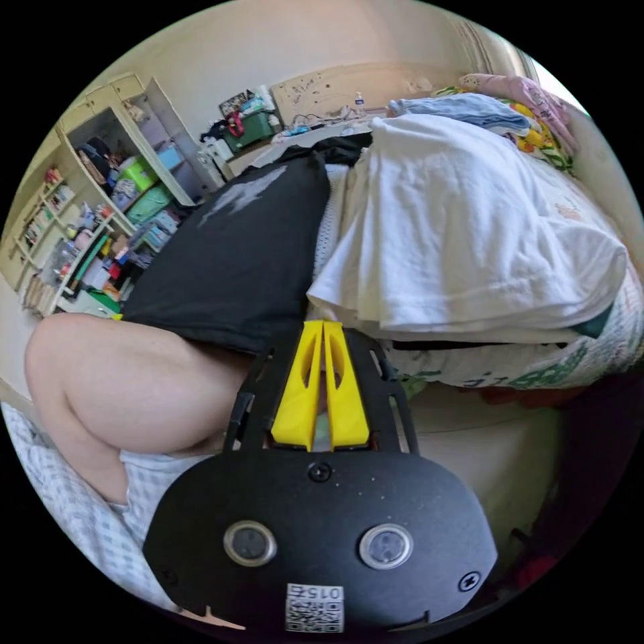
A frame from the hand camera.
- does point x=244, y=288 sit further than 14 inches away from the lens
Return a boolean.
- false
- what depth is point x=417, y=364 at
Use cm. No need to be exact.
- Roughly 24 centimeters.
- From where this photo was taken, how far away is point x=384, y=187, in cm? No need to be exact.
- 19 centimeters from the camera.
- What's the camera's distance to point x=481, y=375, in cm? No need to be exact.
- About 23 centimeters from the camera.
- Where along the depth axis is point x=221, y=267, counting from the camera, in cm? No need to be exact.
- I'd estimate 28 centimeters.
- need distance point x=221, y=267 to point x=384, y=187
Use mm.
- Estimated: 275 millimeters.
